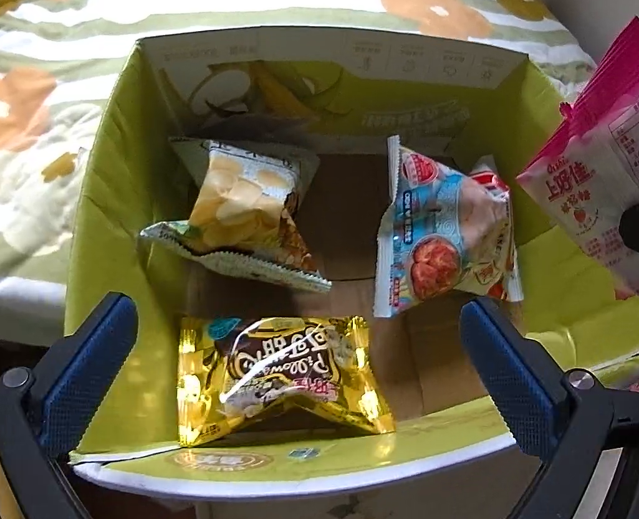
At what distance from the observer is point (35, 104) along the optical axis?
51.2 cm

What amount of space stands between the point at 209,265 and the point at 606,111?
0.726ft

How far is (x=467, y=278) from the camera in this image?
240 mm

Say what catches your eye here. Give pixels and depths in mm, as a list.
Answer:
- gold snack bag (280, 377): 196 mm
- pale chip bag (237, 212): 212 mm
- green box (100, 206): 163 mm

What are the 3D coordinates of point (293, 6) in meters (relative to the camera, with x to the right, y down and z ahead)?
(-0.051, -0.546, 0.702)

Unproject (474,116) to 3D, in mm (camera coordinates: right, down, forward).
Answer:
(138, -119, 300)

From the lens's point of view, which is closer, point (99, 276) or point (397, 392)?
point (99, 276)

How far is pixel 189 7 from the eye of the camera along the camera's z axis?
664mm

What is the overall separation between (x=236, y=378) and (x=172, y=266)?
0.308 ft

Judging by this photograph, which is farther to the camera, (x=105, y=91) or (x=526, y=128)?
(x=105, y=91)

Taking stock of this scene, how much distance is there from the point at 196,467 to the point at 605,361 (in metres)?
0.248

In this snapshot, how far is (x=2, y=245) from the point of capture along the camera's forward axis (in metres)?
0.400

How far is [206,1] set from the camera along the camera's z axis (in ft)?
2.220

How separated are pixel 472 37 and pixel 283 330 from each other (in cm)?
85.2

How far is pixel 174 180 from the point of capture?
0.268 m

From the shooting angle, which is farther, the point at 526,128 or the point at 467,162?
the point at 467,162

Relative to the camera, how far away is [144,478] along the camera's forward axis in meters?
0.113

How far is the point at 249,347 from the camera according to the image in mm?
211
